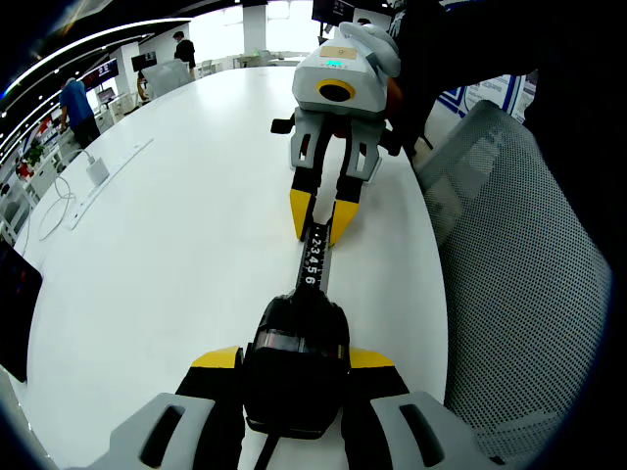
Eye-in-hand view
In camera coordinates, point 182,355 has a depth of 13.8 cm.
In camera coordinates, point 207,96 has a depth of 58.2 cm.
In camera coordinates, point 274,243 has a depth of 20.8 cm.
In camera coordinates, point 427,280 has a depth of 19.2 cm.
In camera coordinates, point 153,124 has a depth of 44.3 cm.
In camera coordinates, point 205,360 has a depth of 8.3 cm.
